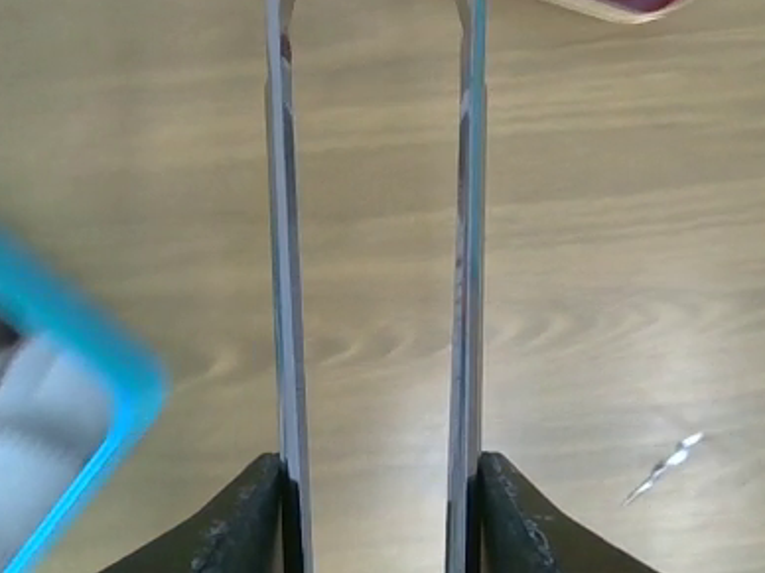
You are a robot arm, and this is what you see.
If this photo were rotated 180 degrees, which side would the teal box seen at [79, 489] be on, right or left?
Right
Would it be wrong to say the gripper is to the left of the tiny silvery scrap seen at [665, 469] in the wrist camera image?
No
